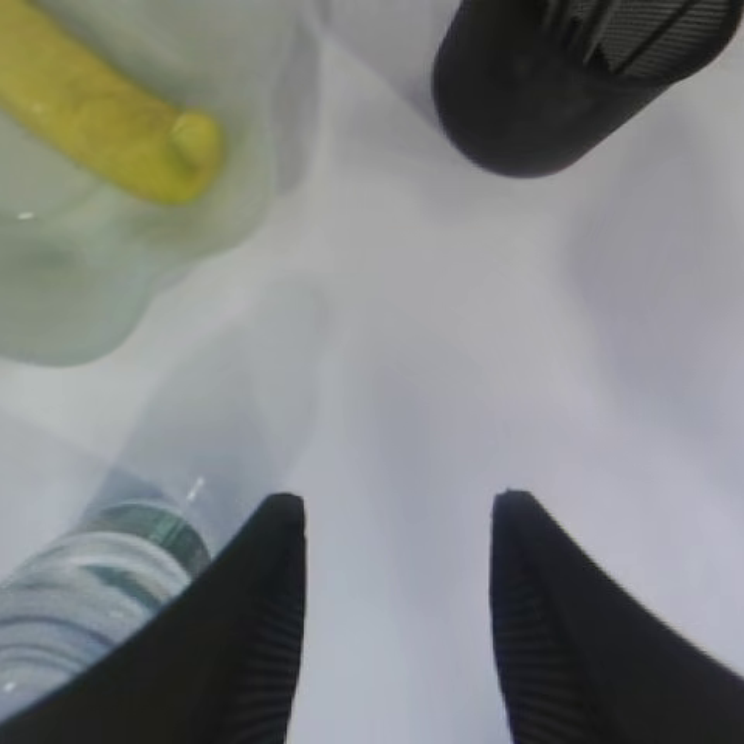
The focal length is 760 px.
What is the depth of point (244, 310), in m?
0.308
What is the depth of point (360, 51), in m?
0.323
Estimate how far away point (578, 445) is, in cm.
32.8
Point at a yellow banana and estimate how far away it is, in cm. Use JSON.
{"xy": [158, 151], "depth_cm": 24.7}
